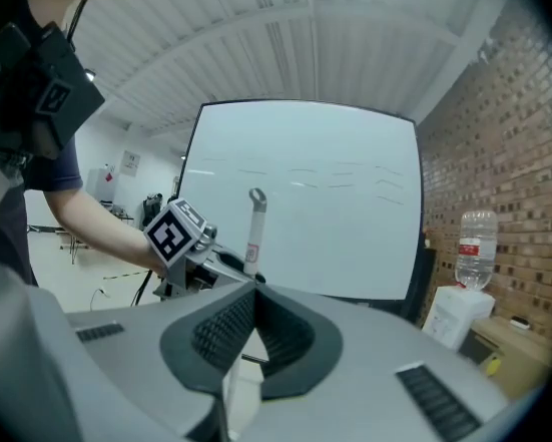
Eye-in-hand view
1. Give an estimate of the distance between point (199, 228) and point (395, 159). Report lengths in centimeters.
80.4
2. Compare the depth of point (173, 90) and point (199, 228). Which is farther?
point (173, 90)
3. How far does point (395, 159) lie from the point of view of this shot (centimeters)?
56.9
4. How far back from the lens is point (361, 196) (centimeters)?
58.5
5. Point (265, 233) and point (391, 262): distance (centimeters)?
55.2
